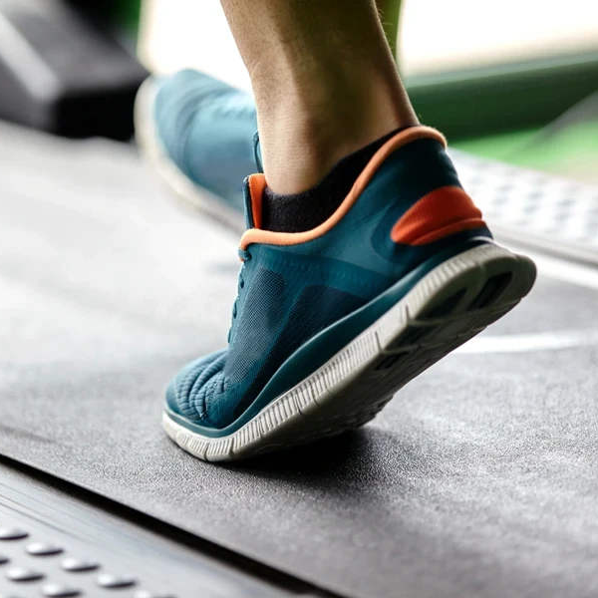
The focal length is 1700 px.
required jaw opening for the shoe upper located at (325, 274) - 10.0 centimeters
